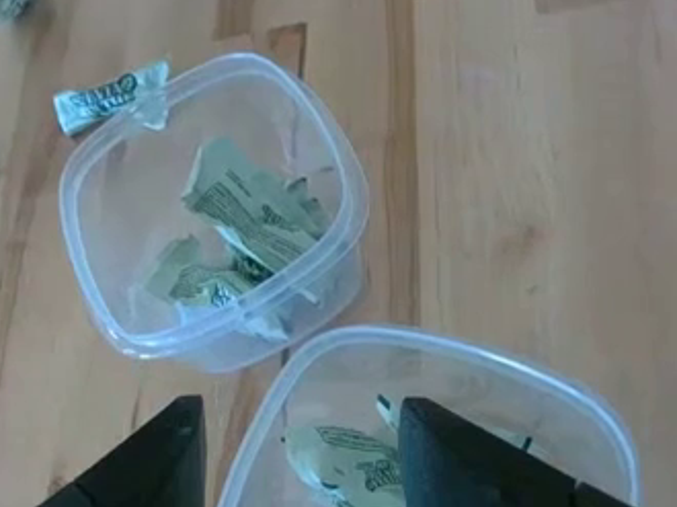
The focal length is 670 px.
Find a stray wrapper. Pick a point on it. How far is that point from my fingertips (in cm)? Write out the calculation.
Where the fingertips would meet: at (305, 426), depth ~ 11.0 cm
Stray wrapper: at (89, 105), depth ~ 28.8 cm
Ahead = object depth - fingertip depth = 28.8 - 11.0 = 17.8 cm
Right of the fingertips ~ -7.7 cm
Down from the fingertips ~ -10.8 cm
Straight-line distance = sqrt(ahead**2 + right**2 + down**2) = sqrt(17.8**2 + (-7.7)**2 + (-10.8)**2) = 22.2 cm
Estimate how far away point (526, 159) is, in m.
0.221
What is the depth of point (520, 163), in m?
0.221
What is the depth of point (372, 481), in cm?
16.4
